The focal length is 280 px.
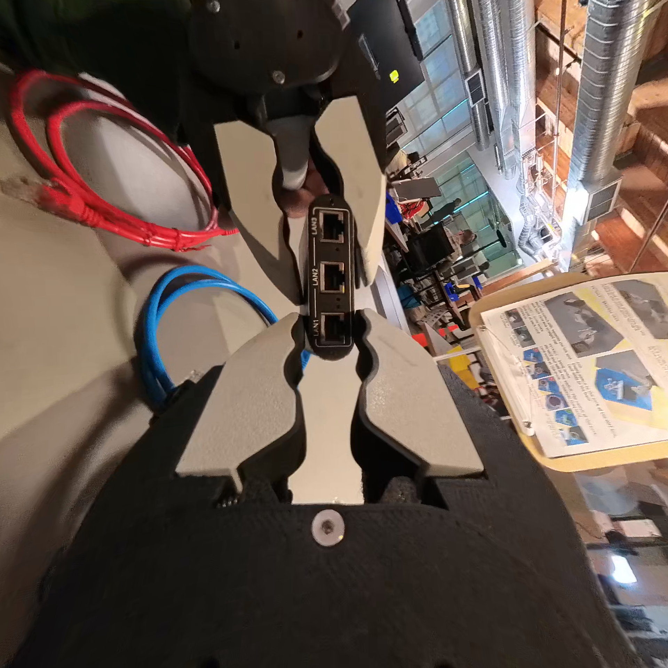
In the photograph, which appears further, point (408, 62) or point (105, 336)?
point (408, 62)

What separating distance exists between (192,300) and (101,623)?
0.205 metres

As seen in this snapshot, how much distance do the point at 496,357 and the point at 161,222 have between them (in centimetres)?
56.3

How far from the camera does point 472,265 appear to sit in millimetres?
3771

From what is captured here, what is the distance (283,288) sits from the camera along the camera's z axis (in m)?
0.144

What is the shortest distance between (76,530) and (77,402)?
5.6 centimetres

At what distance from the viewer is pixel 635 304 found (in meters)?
0.504

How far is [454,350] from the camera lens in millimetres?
2097

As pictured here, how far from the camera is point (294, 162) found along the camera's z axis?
171mm

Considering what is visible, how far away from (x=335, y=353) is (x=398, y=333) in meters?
0.033

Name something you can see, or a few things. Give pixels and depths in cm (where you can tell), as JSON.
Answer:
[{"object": "red cord", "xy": [108, 216]}, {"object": "wooden board", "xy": [563, 282], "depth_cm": 55.7}, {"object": "coiled blue cord", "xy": [155, 325]}]

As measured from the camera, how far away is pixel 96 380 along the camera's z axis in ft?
0.485

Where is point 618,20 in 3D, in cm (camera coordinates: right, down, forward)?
(204.4, -225.4, 201.1)

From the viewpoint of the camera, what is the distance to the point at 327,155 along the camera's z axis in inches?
5.40

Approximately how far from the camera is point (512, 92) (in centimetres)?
464.2

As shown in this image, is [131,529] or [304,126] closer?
[131,529]

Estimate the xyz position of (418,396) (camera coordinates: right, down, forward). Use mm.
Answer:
(25, 18, 82)

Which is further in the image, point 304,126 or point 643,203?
point 643,203
